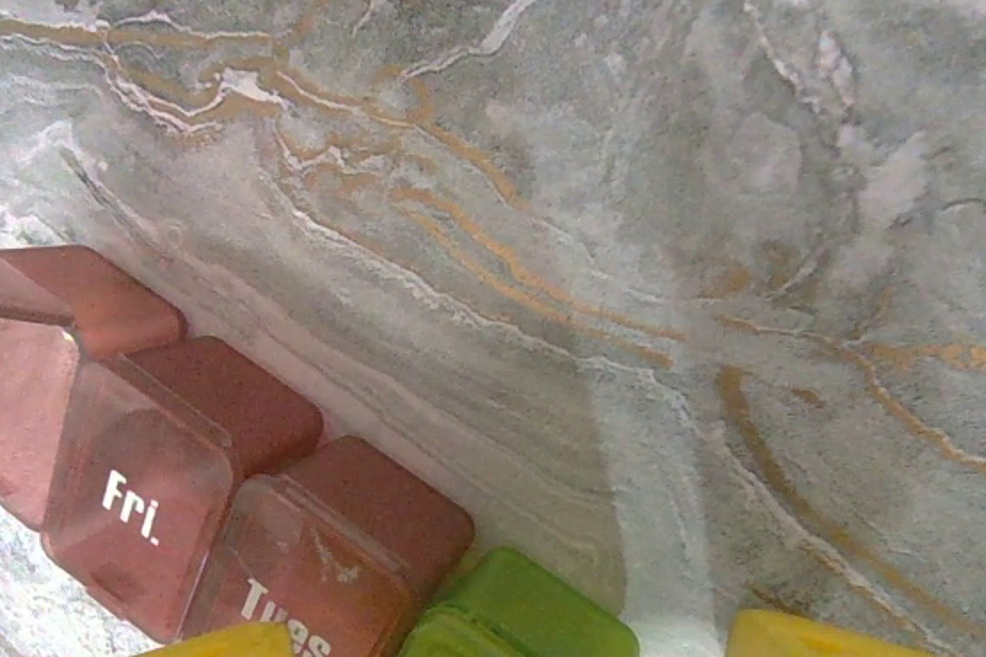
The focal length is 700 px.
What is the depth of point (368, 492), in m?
0.098
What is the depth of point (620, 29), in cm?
8.0
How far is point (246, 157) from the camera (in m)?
0.102
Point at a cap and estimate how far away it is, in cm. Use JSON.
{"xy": [171, 423], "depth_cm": 9.4}
